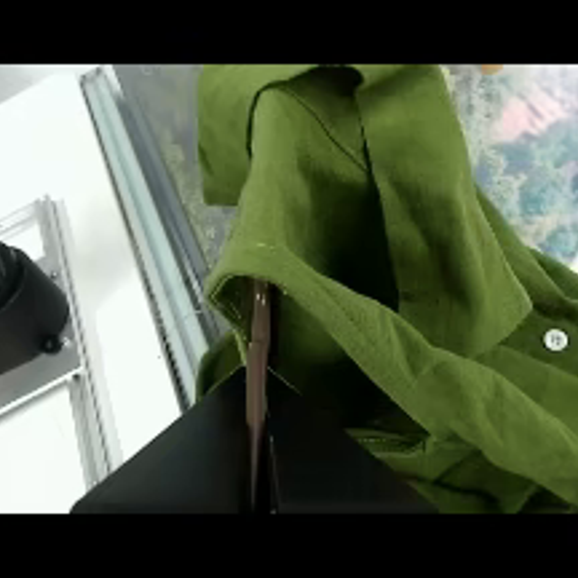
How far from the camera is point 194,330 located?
2.002 ft

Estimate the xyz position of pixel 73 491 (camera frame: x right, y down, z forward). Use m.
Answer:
(-0.194, 0.182, 0.535)

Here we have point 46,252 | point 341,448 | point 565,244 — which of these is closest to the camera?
point 341,448

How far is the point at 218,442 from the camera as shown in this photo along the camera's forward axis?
116 mm

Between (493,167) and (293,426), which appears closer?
(293,426)

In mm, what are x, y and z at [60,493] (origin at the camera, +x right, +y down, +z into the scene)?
(-207, 186, 537)

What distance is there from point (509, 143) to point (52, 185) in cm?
59.8

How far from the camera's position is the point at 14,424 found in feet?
1.986

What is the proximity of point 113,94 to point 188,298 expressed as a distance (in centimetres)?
48.6

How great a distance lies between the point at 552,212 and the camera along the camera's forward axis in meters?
0.559

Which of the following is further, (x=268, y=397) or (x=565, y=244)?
(x=565, y=244)

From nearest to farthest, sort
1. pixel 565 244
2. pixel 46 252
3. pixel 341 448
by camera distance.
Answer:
pixel 341 448 → pixel 565 244 → pixel 46 252

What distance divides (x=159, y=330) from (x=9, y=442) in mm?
186

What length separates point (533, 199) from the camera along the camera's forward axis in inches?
22.64

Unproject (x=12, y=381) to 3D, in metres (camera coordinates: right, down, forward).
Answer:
(-0.297, 0.099, 0.638)

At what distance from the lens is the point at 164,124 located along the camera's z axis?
2.833 ft

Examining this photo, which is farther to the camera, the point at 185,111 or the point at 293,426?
the point at 185,111

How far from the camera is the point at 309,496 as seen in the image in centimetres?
9.6

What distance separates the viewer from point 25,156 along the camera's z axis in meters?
0.936

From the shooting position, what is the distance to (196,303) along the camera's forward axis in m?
0.630

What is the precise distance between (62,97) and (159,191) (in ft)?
1.232

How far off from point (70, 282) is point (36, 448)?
0.213 metres

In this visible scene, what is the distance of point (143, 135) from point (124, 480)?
82.1 cm
